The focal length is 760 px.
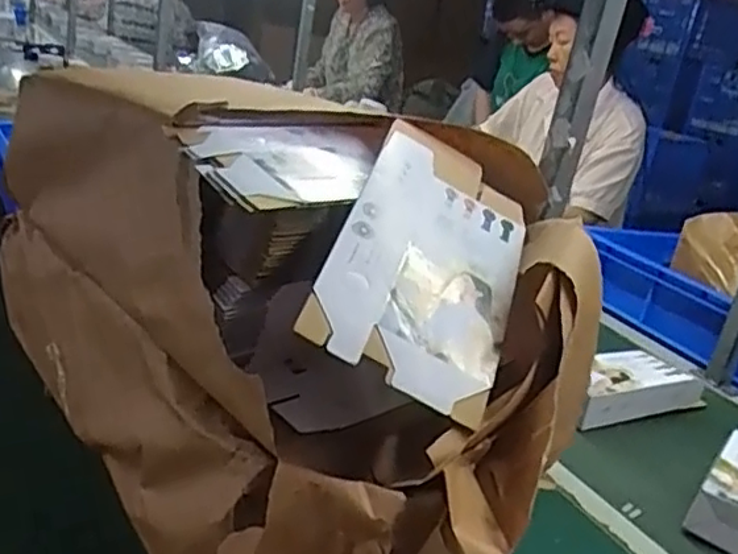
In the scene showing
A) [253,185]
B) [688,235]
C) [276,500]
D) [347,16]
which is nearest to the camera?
[276,500]

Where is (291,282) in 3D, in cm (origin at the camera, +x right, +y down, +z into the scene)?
(-6.1, 0.5, 59.8)

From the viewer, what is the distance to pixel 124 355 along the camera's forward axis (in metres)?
0.673

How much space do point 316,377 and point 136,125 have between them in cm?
28.1

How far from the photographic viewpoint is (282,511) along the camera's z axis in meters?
0.498

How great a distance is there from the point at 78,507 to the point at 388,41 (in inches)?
62.51

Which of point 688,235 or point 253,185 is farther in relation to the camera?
point 688,235

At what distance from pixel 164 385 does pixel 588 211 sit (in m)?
1.298

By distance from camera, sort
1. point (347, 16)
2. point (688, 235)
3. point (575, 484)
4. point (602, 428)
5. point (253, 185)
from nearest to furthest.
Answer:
point (253, 185) < point (575, 484) < point (602, 428) < point (688, 235) < point (347, 16)

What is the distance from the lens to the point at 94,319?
0.718 metres

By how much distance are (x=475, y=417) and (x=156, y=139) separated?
36.2cm

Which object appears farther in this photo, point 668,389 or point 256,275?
point 668,389

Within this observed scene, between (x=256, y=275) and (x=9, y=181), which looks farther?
(x=9, y=181)

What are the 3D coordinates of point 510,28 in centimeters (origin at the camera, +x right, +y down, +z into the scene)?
(41.2, -72.3, 220.8)

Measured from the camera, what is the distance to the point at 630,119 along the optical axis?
5.514 feet

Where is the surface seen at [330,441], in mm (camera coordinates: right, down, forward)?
(-29, 123, 567)

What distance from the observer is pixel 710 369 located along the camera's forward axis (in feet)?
3.596

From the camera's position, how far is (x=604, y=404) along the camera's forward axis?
0.932 meters

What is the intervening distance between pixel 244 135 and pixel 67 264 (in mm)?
252

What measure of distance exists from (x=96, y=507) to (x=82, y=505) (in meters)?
0.031

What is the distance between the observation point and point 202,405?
586mm

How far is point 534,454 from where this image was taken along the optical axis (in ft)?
1.579

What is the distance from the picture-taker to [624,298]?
1.282 meters
